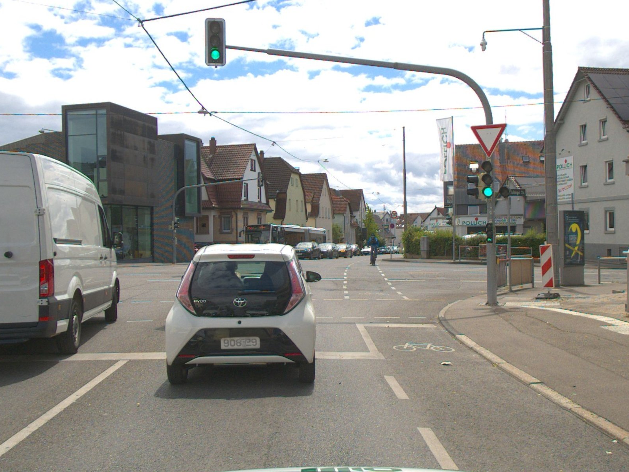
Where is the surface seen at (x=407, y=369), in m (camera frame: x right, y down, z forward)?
(1.13, 1.54, 7.72)

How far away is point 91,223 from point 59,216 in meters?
1.99

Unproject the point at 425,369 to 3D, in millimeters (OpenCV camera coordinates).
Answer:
(1354, 1554, 7736)

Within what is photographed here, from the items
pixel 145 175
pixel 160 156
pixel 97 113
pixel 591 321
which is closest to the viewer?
pixel 591 321

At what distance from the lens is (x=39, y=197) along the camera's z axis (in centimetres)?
744

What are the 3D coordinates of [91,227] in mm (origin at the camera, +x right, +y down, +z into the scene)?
(-3490, -122, 9971)

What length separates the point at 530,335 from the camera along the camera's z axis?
32.3 ft

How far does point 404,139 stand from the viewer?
5647 cm

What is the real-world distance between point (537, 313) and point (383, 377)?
6.11m

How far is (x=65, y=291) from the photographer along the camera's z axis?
8.08 meters

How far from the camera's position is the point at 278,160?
257 ft

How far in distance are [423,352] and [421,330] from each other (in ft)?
7.24

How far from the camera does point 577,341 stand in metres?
9.06

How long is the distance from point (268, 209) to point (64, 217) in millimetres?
58980

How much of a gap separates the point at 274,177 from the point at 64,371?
227 feet

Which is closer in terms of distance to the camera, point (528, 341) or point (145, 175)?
point (528, 341)

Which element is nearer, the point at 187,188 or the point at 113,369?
the point at 113,369

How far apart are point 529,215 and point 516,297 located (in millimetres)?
39132

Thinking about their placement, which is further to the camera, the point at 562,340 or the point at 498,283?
the point at 498,283

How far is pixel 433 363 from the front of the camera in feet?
26.7

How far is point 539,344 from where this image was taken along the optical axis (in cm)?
904

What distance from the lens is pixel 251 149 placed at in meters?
63.9

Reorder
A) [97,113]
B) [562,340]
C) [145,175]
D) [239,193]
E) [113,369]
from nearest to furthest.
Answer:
[113,369], [562,340], [97,113], [145,175], [239,193]
